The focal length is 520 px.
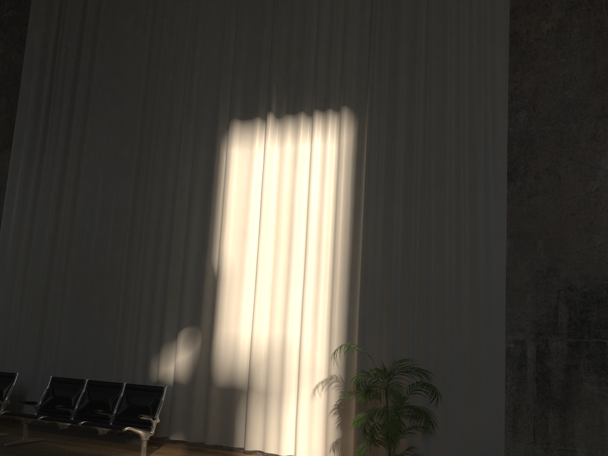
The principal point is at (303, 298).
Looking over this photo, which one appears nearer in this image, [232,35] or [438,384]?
[438,384]

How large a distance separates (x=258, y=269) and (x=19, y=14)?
699 cm

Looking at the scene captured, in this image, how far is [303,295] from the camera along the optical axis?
6.48m

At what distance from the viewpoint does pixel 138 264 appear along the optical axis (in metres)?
7.46

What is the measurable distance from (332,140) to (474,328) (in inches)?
115

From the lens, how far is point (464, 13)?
621 cm

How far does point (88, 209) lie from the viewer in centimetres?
792

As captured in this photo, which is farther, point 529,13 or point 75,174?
point 75,174

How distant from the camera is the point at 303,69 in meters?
6.86

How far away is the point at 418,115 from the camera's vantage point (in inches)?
246

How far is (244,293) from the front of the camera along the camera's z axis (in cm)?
679

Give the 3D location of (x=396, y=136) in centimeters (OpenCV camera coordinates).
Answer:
(112, -196, 631)

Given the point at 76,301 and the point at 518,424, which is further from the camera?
the point at 76,301

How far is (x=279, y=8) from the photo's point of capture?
23.2ft

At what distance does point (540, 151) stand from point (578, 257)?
129 centimetres

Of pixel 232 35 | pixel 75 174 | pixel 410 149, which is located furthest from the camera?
pixel 75 174

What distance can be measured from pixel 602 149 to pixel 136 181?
19.8 feet

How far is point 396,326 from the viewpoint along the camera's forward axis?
19.8ft

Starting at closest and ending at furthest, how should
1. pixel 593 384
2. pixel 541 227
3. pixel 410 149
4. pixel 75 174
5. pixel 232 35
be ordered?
1. pixel 593 384
2. pixel 541 227
3. pixel 410 149
4. pixel 232 35
5. pixel 75 174

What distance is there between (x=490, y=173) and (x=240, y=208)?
3.17m

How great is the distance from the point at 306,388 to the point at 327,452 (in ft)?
2.60

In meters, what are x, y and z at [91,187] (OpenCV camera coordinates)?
(-3.24, -1.69, 7.95)

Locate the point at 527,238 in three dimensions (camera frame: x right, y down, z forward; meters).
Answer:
(2.49, -0.66, 5.80)
